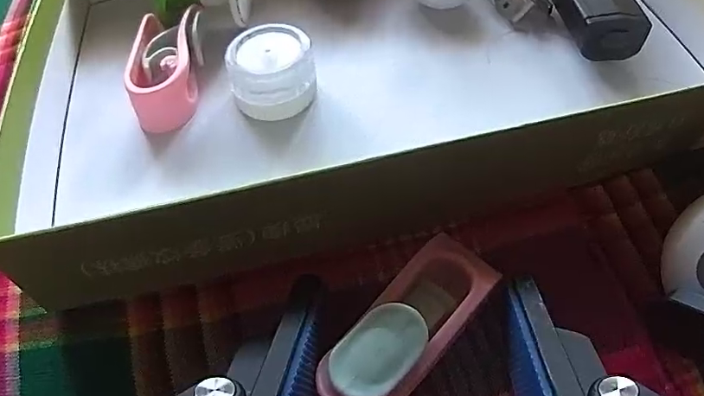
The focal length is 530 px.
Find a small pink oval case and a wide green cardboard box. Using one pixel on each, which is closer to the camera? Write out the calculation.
Small pink oval case: at (368, 374), depth ≈ 9.7 cm
Wide green cardboard box: at (439, 117), depth ≈ 16.6 cm
Depths: 9.7 < 16.6
Closer to the camera: small pink oval case
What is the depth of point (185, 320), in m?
0.12
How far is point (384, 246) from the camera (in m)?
0.14
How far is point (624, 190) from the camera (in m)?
0.15
